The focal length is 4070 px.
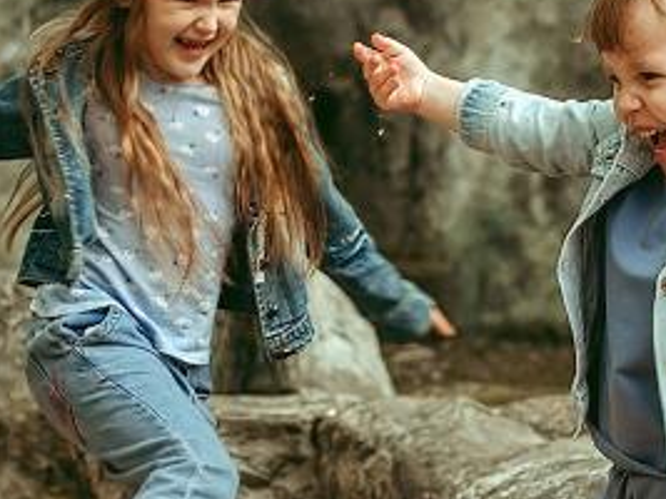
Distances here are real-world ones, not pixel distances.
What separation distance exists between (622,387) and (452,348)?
681 cm

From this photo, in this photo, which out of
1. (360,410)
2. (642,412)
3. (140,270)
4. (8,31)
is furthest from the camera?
(8,31)

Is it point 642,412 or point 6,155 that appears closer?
point 642,412

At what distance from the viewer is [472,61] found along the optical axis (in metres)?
12.2

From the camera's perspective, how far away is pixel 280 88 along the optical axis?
21.2ft

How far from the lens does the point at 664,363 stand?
502 centimetres

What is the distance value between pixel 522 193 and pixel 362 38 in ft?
2.17

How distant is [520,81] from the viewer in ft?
39.9

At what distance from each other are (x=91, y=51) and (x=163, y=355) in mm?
511

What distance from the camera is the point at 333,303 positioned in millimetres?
10038

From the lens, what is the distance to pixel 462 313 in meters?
12.2

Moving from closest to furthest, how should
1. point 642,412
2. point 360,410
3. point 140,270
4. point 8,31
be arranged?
point 642,412, point 140,270, point 360,410, point 8,31

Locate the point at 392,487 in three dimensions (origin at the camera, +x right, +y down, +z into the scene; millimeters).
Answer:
(108, 430, 7327)

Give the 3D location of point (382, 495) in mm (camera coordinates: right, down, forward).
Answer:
(91, 450, 7439)

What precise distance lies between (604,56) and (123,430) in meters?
1.15

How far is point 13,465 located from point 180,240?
269 cm

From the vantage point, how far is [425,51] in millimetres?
12173

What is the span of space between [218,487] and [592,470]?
816 mm

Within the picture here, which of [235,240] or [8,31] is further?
[8,31]

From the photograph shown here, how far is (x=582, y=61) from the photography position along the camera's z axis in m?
12.0

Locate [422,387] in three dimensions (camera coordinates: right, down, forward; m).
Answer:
(0.25, 0.38, 11.25)

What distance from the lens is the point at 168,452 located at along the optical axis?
5.97 m

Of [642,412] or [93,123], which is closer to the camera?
[642,412]
